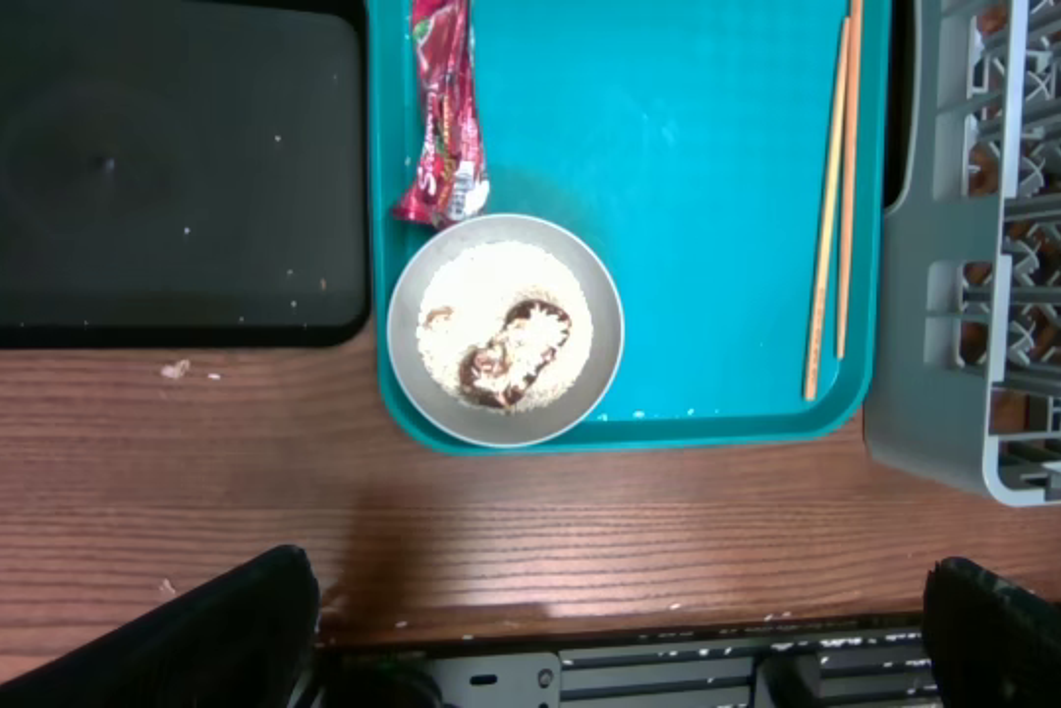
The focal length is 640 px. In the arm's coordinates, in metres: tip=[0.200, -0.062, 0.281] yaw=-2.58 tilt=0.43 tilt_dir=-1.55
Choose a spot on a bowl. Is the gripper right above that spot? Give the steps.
Bowl: pixel (492, 429)
Where the gripper would land: (510, 375)
Offset right in the picture ~ -0.010 m
Offset up in the picture ~ -0.028 m
Picture right, in the arm's axes = (cos(yaw), sin(yaw)) = (cos(-2.58), sin(-2.58)) = (-0.846, -0.533)
Picture up, in the arm's axes = (-sin(yaw), cos(yaw)) = (0.533, -0.846)
Move = offset right * picture right + offset up * picture up = -0.010 * (-0.846, -0.533) + (-0.028) * (0.533, -0.846) = (-0.006, 0.029) m
Target = tip + move = (0.200, -0.062) + (-0.006, 0.029) = (0.194, -0.033) m
Distance to move = sqrt((-0.006)**2 + 0.029**2) = 0.030 m
Lined up (within 0.02 m)? 0.030 >= 0.02, so no
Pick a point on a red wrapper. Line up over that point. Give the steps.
Red wrapper: pixel (448, 193)
Where the gripper would land: (510, 375)
Offset right in the picture ~ -0.031 m
Offset up in the picture ~ 0.094 m
Picture right, in the arm's axes = (cos(yaw), sin(yaw)) = (cos(-2.58), sin(-2.58)) = (-0.846, -0.533)
Picture up, in the arm's axes = (-sin(yaw), cos(yaw)) = (0.533, -0.846)
Move = offset right * picture right + offset up * picture up = -0.031 * (-0.846, -0.533) + 0.094 * (0.533, -0.846) = (0.076, -0.063) m
Target = tip + move = (0.200, -0.062) + (0.076, -0.063) = (0.276, -0.125) m
Distance to move = sqrt(0.076**2 + (-0.063)**2) = 0.099 m
Lined up before the move (within 0.02 m)? 0.099 >= 0.02, so no
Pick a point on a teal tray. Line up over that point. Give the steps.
Teal tray: pixel (653, 99)
Where the gripper would land: (510, 375)
Offset right in the picture ~ 0.086 m
Offset up in the picture ~ 0.160 m
Picture right, in the arm's axes = (cos(yaw), sin(yaw)) = (cos(-2.58), sin(-2.58)) = (-0.846, -0.533)
Picture up, in the arm's axes = (-sin(yaw), cos(yaw)) = (0.533, -0.846)
Move = offset right * picture right + offset up * picture up = 0.086 * (-0.846, -0.533) + 0.160 * (0.533, -0.846) = (0.013, -0.181) m
Target = tip + move = (0.200, -0.062) + (0.013, -0.181) = (0.213, -0.243) m
Distance to move = sqrt(0.013**2 + (-0.181)**2) = 0.181 m
Lined up before the move (within 0.02 m)? 0.181 >= 0.02, so no
